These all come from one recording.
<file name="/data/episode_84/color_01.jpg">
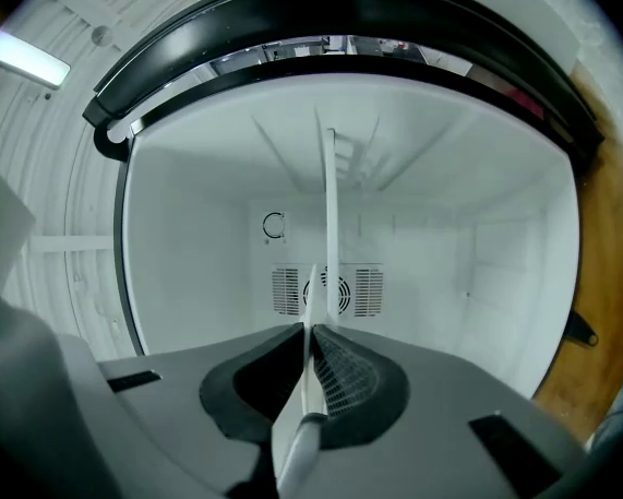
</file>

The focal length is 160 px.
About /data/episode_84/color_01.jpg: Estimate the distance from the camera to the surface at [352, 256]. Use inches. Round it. ~12 inches
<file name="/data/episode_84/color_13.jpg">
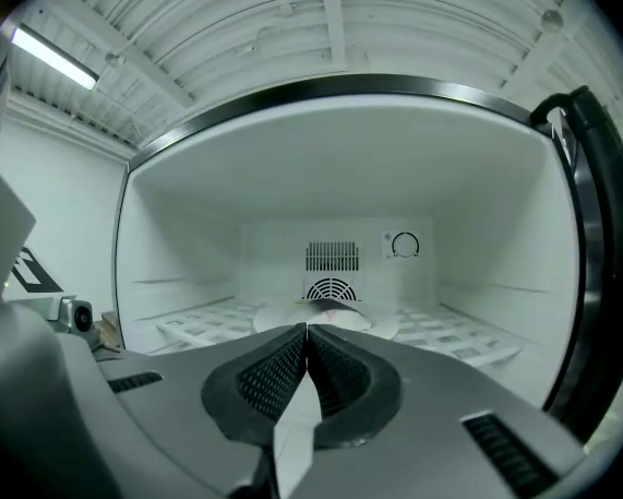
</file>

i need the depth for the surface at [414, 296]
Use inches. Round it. ~11 inches
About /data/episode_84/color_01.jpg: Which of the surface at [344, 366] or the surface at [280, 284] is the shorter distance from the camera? the surface at [344, 366]
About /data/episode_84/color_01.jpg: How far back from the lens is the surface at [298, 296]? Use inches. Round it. ~13 inches
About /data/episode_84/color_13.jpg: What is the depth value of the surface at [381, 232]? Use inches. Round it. ~11 inches
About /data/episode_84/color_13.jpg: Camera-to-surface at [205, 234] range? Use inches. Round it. ~10 inches
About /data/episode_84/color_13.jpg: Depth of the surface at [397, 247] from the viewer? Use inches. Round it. ~11 inches
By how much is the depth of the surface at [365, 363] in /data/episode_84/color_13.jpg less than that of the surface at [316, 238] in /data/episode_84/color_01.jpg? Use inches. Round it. 10 inches
